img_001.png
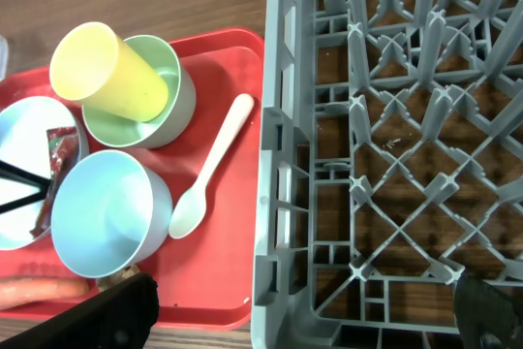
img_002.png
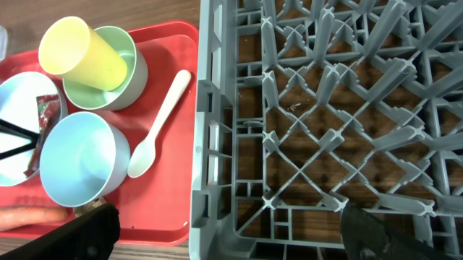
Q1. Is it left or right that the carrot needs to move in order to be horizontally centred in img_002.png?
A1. right

